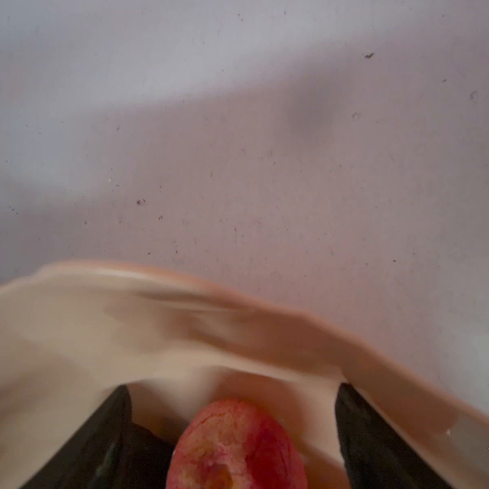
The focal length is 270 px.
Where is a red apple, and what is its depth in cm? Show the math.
Position in the image: (234, 450)
Endpoints: (177, 444), (292, 444)
Apparent size = 292 - 177 = 115 px
Actual size ≈ 5.4 cm
Distance = focal length × actual size / apparent size = 270 × 5.4 / 115 = 12.7 cm
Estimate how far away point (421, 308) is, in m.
0.137
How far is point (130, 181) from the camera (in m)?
0.199
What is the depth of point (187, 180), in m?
0.184
